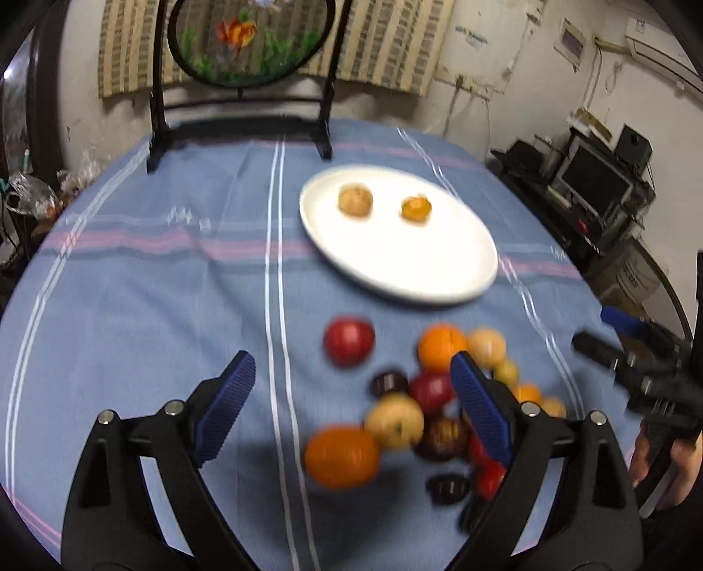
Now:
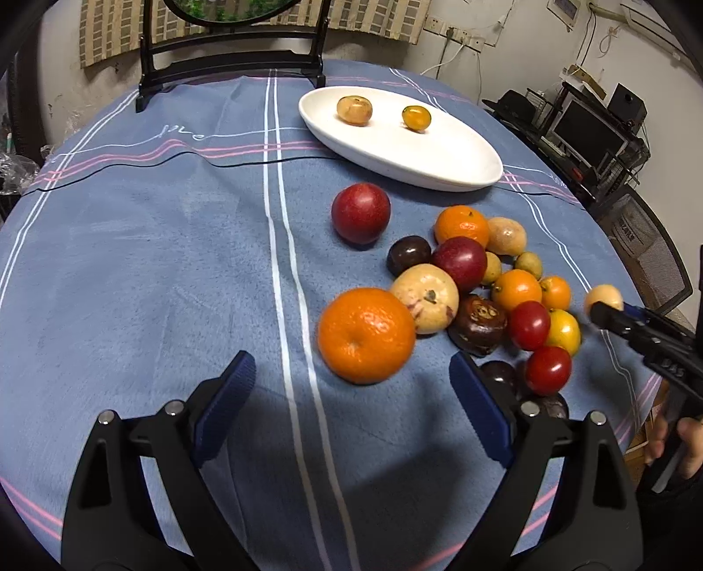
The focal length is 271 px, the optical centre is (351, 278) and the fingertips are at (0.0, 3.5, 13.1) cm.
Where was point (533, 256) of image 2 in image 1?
[510, 364]
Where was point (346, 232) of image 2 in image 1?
[333, 362]
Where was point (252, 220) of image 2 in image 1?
[254, 341]
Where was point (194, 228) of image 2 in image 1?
[203, 343]
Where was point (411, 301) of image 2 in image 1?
[382, 428]
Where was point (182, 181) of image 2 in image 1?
[190, 286]
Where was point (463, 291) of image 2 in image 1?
[430, 416]
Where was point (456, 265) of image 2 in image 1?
[425, 397]
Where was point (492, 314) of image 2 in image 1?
[455, 436]
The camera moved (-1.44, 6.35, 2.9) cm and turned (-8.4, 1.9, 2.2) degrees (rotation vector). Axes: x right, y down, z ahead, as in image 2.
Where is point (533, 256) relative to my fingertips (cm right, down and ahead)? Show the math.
Match in image 1: (510, 364)
Lens distortion: too large to triangulate
Estimated depth ≈ 19.8 cm
Right of the camera ≈ 16.0 cm
Down from the camera ≈ -2.0 cm
Offset = (right, down, depth) − fingertips = (16.0, -2.0, 19.8) − (0.0, 3.5, 13.1) = (16.0, -5.5, 6.7) cm
If I closed now, would that point be between the fingertips? no
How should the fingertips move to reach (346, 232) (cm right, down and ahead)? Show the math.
Match in image 1: (333, 362)
Lens distortion: small
With the camera's turn undone = (333, 362) rotated by (8.4, -1.9, -2.2) degrees = (327, 321)
Disparity in y = 321 − 232 = 89 px
Pixels from centre = 321 − 278 = 43 px
Depth = (focal length × move down − pixels from centre × move ahead) / disparity = (271 × 6.35 − 43 × 2.9) / 89 = (1720.85 − 124.7) / 89 = 1596.15 / 89 = 17.9 cm
Right of the camera = (x − centre x) × depth / focal length = (346 − 351) × 17.9 / 271 = -0.3 cm
Down from the camera = (y − centre y) × depth / focal length = (232 − 278) × 17.9 / 271 = -3.0 cm
Offset = (right, down, depth) − fingertips = (-0.3, -3.0, 17.9) − (0.0, 3.5, 13.1) = (-0.3, -6.5, 4.8) cm
If I closed now, would that point be between the fingertips? no
